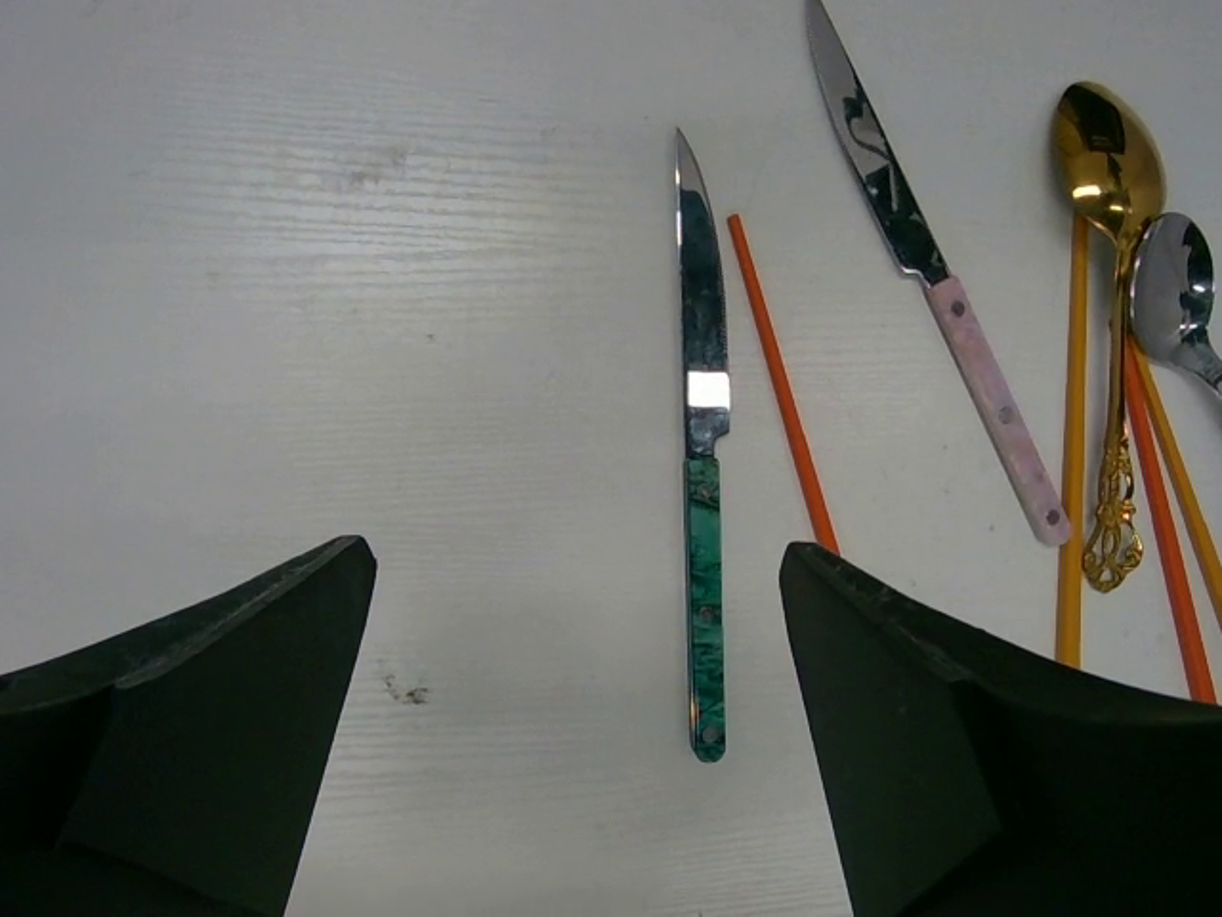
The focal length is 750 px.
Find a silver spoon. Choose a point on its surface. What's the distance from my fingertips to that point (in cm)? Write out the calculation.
Where the fingertips would meet: pixel (576, 555), depth ≈ 14.9 cm
Silver spoon: pixel (1184, 287), depth ≈ 27.4 cm
Ahead = object depth − fingertip depth = 27.4 − 14.9 = 12.5 cm
Right of the fingertips ≈ 22.2 cm
Down from the fingertips ≈ -8.5 cm
Distance = √(ahead² + right² + down²) = √(12.5² + 22.2² + (-8.5)²) = 26.9 cm
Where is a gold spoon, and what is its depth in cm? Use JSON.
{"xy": [1108, 172], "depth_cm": 28.0}
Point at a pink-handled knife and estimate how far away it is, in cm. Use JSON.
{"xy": [955, 325], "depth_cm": 28.4}
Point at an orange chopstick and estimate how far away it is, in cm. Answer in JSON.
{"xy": [779, 383], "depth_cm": 28.0}
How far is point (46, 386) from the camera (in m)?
0.251
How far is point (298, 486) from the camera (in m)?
0.263
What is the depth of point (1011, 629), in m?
0.300
